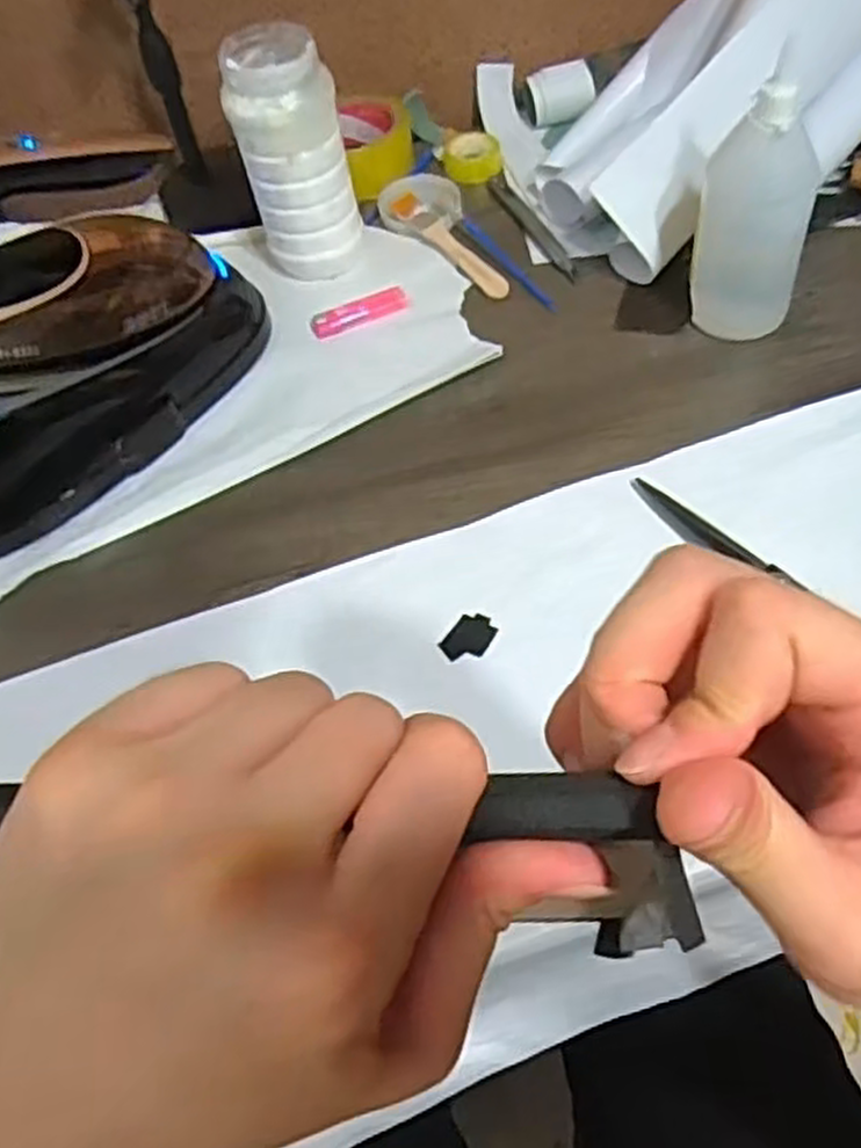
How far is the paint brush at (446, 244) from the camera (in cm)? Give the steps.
Edge pixels: (394, 196), (503, 300)
Actual size across the line of sight ~ 12.4 cm
Size in the image = sqrt((503 - 394)**2 + (300 - 196)**2) = 151 px
Focal length ~ 910 px
Distance from the camera = focal length * actual size / size in the image = 910 * 12.4 / 151 = 74.7 cm
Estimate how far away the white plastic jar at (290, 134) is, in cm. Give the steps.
Edge pixels: (254, 24), (336, 276)
Actual size across the line of sight ~ 20.4 cm
Size in the image = sqrt((336 - 254)**2 + (276 - 24)**2) = 265 px
Distance from the camera = focal length * actual size / size in the image = 910 * 20.4 / 265 = 70.1 cm
